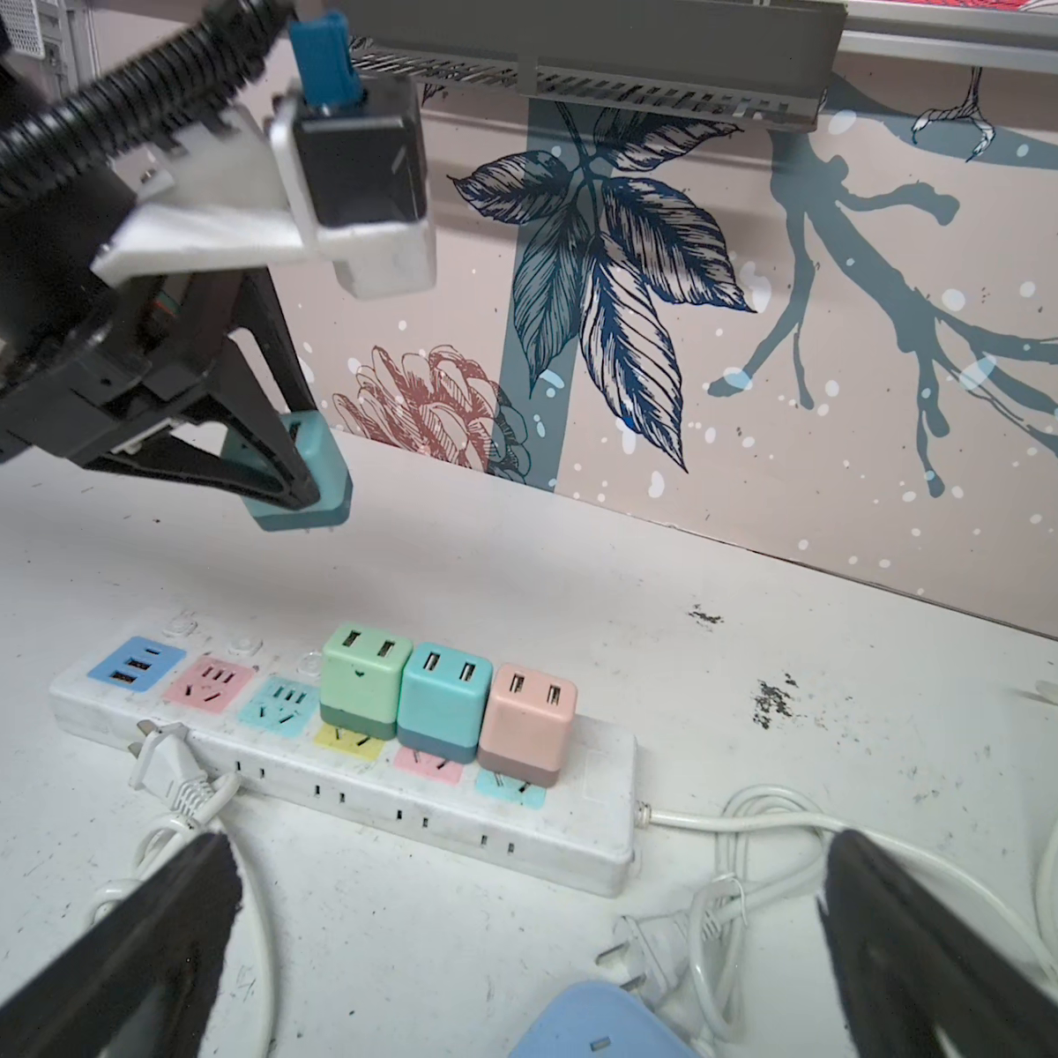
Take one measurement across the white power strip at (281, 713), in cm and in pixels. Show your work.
Actual size ≈ 29.6 cm
Edge pixels: (88, 656), (632, 817)
Size in pixels = √((632 − 88)² + (817 − 656)²) = 567 px
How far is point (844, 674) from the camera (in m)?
0.455
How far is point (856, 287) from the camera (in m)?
0.541
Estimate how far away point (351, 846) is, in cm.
28.2
